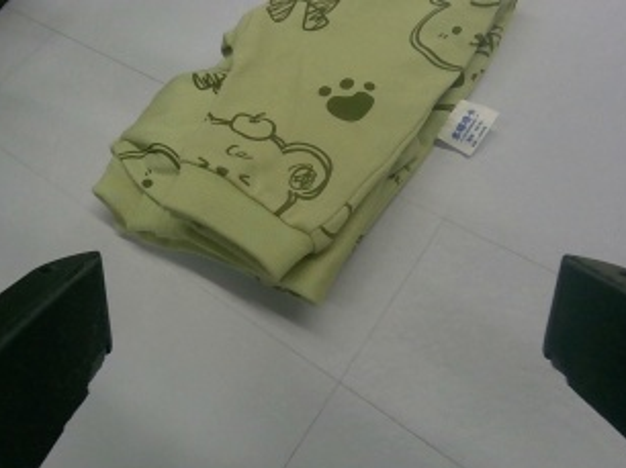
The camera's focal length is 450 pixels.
[request] Ignore everything else; how wide is the small white label seen at (473, 117)?
A) 0.9 centimetres B) 2.0 centimetres C) 0.2 centimetres D) 0.4 centimetres
[reply] B
[request] Can you tell how far the small white label seen at (473, 117) is from the camera?
A) 11.3 centimetres B) 44.1 centimetres C) 5.7 centimetres D) 22.3 centimetres
[reply] D
[request] What's the distance to the green cloth seen at (273, 148) from the camera position?
A) 20.5 centimetres B) 88.6 centimetres C) 9.9 centimetres D) 42.7 centimetres
[reply] A
